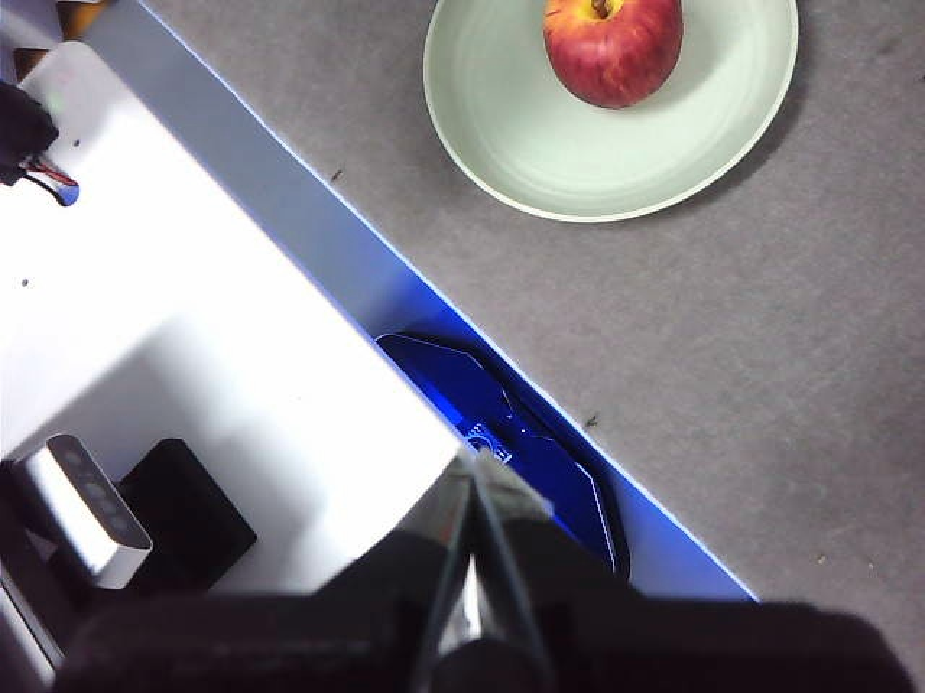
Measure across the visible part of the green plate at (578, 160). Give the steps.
True size ≈ 18.7 cm
Opposite edges: (429, 111), (776, 111)
Size in pixels = 776 - 429 = 347 px
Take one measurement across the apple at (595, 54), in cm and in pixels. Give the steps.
True size ≈ 6.4 cm
Opposite edges: (548, 54), (678, 54)
Size in pixels = 678 - 548 = 130 px
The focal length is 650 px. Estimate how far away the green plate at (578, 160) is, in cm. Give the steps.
Depth = focal length * true size / size in pixels = 650 * 18.7 / 347 = 35.0 cm
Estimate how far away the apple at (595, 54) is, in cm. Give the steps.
Depth = focal length * true size / size in pixels = 650 * 6.4 / 130 = 32.0 cm
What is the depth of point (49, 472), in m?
0.301
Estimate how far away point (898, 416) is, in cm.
32.0
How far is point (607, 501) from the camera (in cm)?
100.3
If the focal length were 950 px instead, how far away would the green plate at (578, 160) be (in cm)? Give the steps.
Depth = focal length * true size / size in pixels = 950 * 18.7 / 347 = 51.2 cm
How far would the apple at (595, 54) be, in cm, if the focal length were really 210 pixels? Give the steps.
Depth = focal length * true size / size in pixels = 210 * 6.4 / 130 = 10.3 cm
